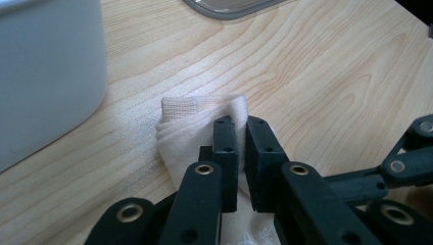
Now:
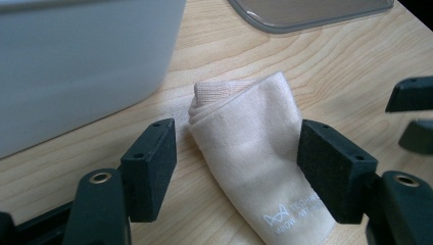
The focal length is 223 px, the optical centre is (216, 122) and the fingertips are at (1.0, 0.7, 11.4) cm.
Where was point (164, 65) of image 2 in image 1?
[100, 79]
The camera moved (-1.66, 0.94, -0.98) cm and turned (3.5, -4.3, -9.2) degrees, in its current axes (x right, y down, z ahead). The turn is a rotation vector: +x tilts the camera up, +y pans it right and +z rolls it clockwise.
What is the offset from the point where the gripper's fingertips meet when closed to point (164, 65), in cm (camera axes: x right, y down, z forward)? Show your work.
In image 1: (100, 79)
Lens distortion: small
With the camera's turn undone = (100, 79) rotated by (-3.5, 4.3, 9.2) degrees = (128, 78)
Shift in x = 128 - 164 = -36 px
Pixels from centre = 128 - 216 = -88 px
Depth = (focal length × move right - pixels from centre × move ahead) / shift = (223 × (-1.66) - (-88) × (-0.98)) / (-36) = (-370.18 - 86.24) / (-36) = -456.42 / (-36) = 12.7 cm
Right of the camera = (x - centre x) × depth / focal length = (164 - 216) × 12.7 / 223 = -3.0 cm
Down from the camera = (y - centre y) × depth / focal length = (65 - 122) × 12.7 / 223 = -3.2 cm
From the fingertips = (right, down, depth) - fingertips = (-3.0, -3.2, 12.7) - (1.0, 0.7, 11.4) = (-4.0, -3.9, 1.3) cm
Would the fingertips close on that exact spot? no
